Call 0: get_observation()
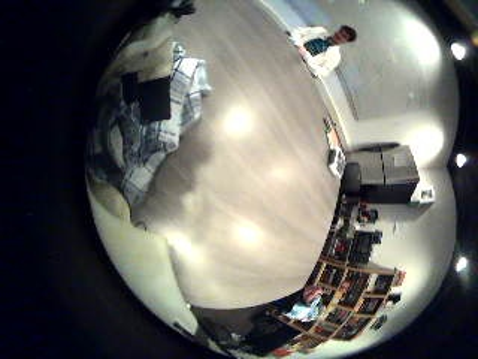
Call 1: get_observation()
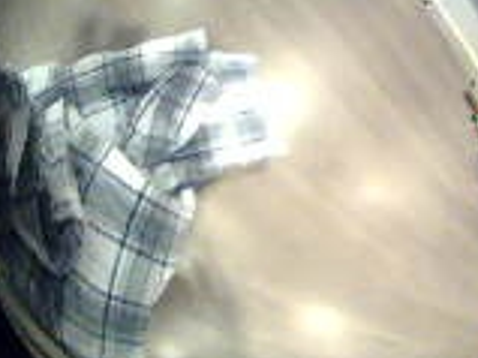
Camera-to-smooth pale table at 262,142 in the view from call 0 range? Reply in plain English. Maybe 0.300 metres.
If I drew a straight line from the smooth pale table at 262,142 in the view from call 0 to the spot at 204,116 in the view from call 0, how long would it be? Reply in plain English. I'd say 0.158 metres.
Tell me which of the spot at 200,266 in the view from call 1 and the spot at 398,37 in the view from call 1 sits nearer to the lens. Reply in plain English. It looks like the spot at 200,266 in the view from call 1 is nearer.
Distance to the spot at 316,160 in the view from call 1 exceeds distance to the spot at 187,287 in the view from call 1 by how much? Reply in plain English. Roughly 0.040 metres.
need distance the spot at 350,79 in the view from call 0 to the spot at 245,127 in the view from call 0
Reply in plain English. About 1.720 metres.
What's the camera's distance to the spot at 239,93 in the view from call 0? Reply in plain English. I'd say 0.257 metres.
